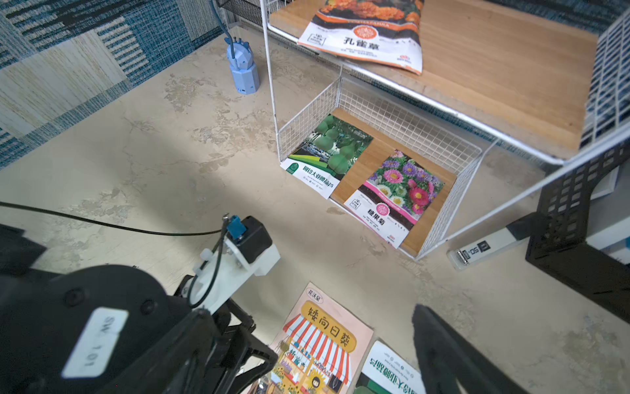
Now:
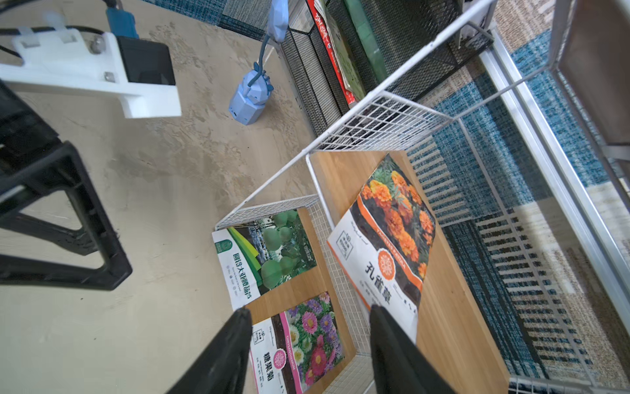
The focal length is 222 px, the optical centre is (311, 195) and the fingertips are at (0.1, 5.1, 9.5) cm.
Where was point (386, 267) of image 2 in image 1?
[366, 33]
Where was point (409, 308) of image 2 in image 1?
[402, 42]
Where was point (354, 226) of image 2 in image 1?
[321, 28]
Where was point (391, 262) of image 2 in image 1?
[371, 29]
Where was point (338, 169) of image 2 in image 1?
[293, 12]
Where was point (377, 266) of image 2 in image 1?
[355, 36]
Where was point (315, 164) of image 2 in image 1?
[275, 24]
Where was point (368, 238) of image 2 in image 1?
[339, 28]
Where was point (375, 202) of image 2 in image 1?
[338, 9]
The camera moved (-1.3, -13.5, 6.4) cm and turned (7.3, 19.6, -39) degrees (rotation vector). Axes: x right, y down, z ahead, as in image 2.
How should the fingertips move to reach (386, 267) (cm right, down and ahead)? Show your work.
Match in image 1: (366, 33)
Lens distortion: small, but non-square pixels can throw off triangulation
Depth ≈ 18.5 cm
Right of the camera ≈ 6.3 cm
Down from the camera ≈ 5.6 cm
From the fingertips = (right, down, depth) - fingertips = (6.3, 5.6, 18.5) - (0.1, 5.1, 9.5) = (6.2, 0.5, 9.0) cm
Would the fingertips close on that exact spot? no
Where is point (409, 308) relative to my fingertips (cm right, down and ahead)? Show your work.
Match in image 1: (402, 42)
Lens distortion: small, but non-square pixels can throw off triangulation
Depth ≈ 18.3 cm
Right of the camera ≈ 8.1 cm
Down from the camera ≈ 8.7 cm
From the fingertips = (right, down, depth) - fingertips = (8.1, 8.7, 18.3) - (0.1, 5.1, 9.5) = (8.0, 3.6, 8.8) cm
Would the fingertips close on that exact spot? no
